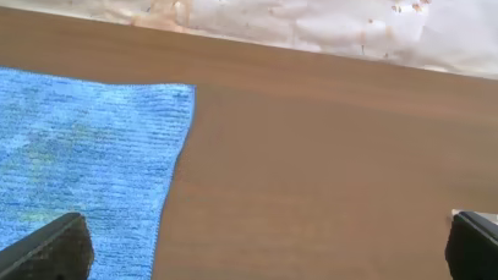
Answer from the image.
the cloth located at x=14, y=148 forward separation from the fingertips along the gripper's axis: 199 mm
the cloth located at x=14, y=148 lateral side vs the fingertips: left
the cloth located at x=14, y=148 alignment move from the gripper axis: left 226 mm / down 124 mm
